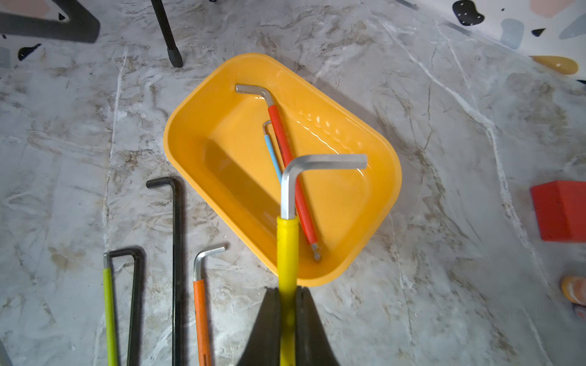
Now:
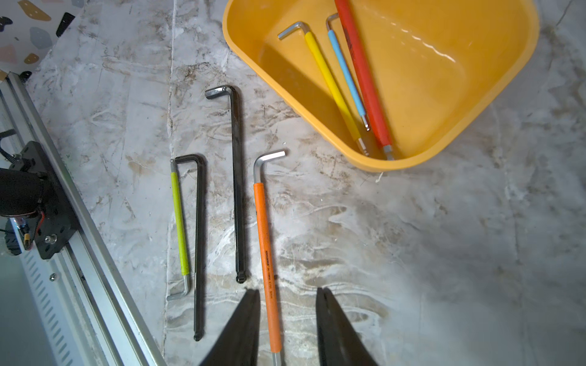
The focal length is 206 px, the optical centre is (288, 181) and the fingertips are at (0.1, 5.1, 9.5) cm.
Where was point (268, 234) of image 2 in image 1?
[207, 334]
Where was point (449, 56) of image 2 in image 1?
[357, 168]
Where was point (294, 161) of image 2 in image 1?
[234, 254]
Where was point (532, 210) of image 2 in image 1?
[418, 297]
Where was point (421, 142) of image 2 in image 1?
[340, 239]
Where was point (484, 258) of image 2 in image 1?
[388, 342]
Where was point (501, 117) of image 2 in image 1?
[394, 219]
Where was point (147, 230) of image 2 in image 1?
[69, 337]
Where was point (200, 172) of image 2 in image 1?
[137, 266]
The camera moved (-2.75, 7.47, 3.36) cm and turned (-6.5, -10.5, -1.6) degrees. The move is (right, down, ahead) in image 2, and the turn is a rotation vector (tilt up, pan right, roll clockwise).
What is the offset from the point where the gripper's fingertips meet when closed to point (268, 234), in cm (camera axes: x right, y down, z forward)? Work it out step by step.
In image 1: (207, 334)
Lens distortion: small, but non-square pixels can throw off triangulation
Depth: about 22.4 cm
Right of the camera: about -2.2 cm
Down from the camera: about 5.4 cm
From the fingertips = (right, down, depth) - fingertips = (-2.2, 5.4, 22.4) - (0.1, 5.1, 9.5) = (-2.3, 0.3, 12.9) cm
Is that point where the fingertips would close? no
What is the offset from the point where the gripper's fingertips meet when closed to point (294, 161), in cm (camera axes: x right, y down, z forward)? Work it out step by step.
In image 1: (234, 254)
Lens distortion: small, but non-square pixels can throw off triangulation
Depth: about 23.5 cm
Right of the camera = (x - centre x) * depth / focal length = (294 - 288) * 23.5 / 206 = 0.7 cm
Down from the camera = (y - centre y) * depth / focal length = (161 - 181) * 23.5 / 206 = -2.3 cm
From the fingertips = (right, down, depth) - fingertips = (0.7, -2.3, 23.5) - (0.1, 5.1, 9.5) = (0.6, -7.4, 14.0) cm
Is that point where the fingertips would close? no
